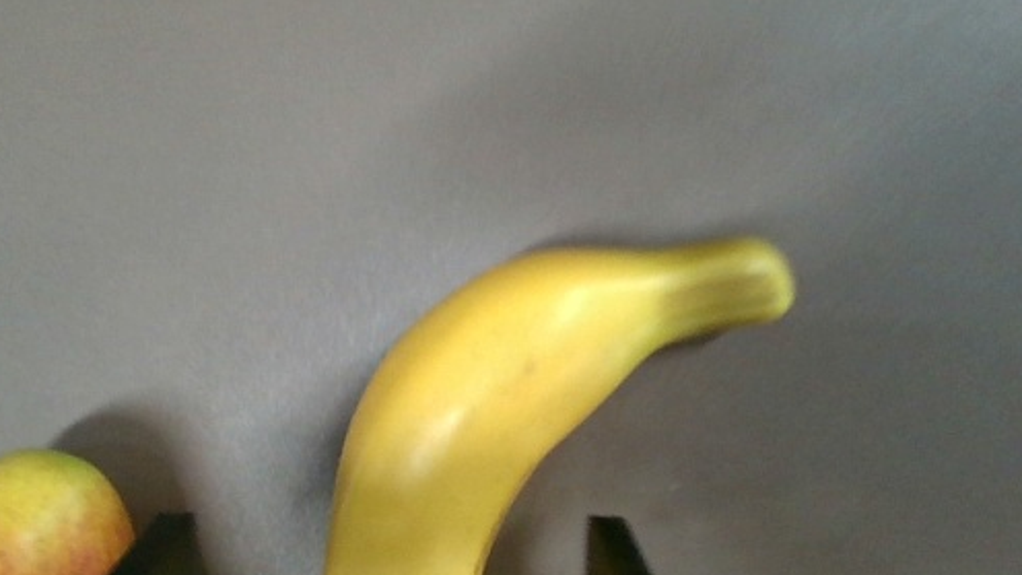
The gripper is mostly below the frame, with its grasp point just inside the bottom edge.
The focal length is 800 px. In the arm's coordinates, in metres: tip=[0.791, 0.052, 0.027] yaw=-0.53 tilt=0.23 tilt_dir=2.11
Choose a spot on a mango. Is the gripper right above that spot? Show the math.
Mango: pixel (1, 557)
Going straight down, the gripper lands at: (389, 570)
Offset right in the picture ~ -0.077 m
Offset up in the picture ~ 0.005 m
Picture right, in the arm's axes = (cos(yaw), sin(yaw)) = (cos(-0.53), sin(-0.53)) = (0.863, -0.506)
Picture up, in the arm's axes = (-sin(yaw), cos(yaw)) = (0.506, 0.863)
Move = offset right * picture right + offset up * picture up = -0.077 * (0.863, -0.506) + 0.005 * (0.506, 0.863) = (-0.064, 0.043) m
Goal = tip + move = (0.791, 0.052) + (-0.064, 0.043) = (0.727, 0.095) m
Length of the move = sqrt((-0.064)**2 + 0.043**2) = 0.077 m
Lined up (within 0.02 m)? 0.077 >= 0.02, so no
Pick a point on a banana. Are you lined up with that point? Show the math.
Banana: pixel (454, 487)
Going straight down, the gripper lands at: (389, 570)
Offset right in the picture ~ 0.016 m
Offset up in the picture ~ 0.021 m
Picture right, in the arm's axes = (cos(yaw), sin(yaw)) = (cos(-0.53), sin(-0.53)) = (0.863, -0.506)
Picture up, in the arm's axes = (-sin(yaw), cos(yaw)) = (0.506, 0.863)
Move = offset right * picture right + offset up * picture up = 0.016 * (0.863, -0.506) + 0.021 * (0.506, 0.863) = (0.024, 0.010) m
Goal = tip + move = (0.791, 0.052) + (0.024, 0.010) = (0.815, 0.062) m
Length of the move = sqrt(0.024**2 + 0.010**2) = 0.026 m
Lined up (within 0.02 m)? 0.026 >= 0.02, so no
